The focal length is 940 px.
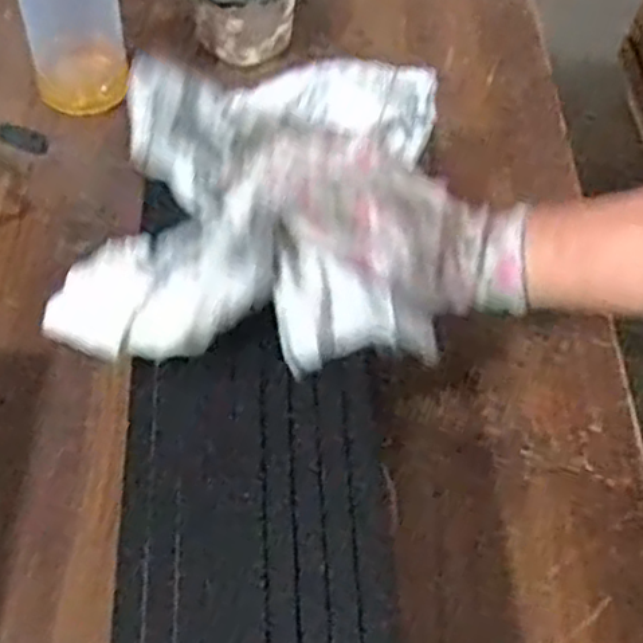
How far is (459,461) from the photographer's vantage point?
52.0 cm

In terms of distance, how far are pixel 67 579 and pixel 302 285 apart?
0.620 feet

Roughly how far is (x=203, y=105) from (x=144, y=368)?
5.86 inches

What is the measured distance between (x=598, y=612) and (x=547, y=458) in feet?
0.287

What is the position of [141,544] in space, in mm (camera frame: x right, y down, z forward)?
(-74, 92, 388)

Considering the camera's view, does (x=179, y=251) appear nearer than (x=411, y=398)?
Yes

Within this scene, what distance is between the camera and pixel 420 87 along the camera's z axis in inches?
21.93

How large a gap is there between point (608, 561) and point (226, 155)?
0.290m

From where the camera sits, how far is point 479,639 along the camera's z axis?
0.461 metres

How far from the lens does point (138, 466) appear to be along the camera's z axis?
0.405 metres

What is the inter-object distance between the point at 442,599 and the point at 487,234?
188 mm

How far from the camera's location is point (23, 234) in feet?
1.925

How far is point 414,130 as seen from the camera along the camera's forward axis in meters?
0.551

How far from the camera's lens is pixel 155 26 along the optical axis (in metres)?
0.695

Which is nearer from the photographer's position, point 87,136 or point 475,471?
point 475,471

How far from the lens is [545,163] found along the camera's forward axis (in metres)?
0.673

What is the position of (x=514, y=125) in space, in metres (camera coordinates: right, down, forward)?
(0.142, -0.144, 0.687)

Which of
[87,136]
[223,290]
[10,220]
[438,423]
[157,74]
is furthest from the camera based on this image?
[87,136]

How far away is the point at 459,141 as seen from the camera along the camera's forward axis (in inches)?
26.15

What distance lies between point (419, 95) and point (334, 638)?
320 mm

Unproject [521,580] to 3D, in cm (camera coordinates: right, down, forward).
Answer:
(10.2, 13.2, 48.0)

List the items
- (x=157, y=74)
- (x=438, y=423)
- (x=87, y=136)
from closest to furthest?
(x=157, y=74), (x=438, y=423), (x=87, y=136)

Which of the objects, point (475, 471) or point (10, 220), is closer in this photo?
point (475, 471)
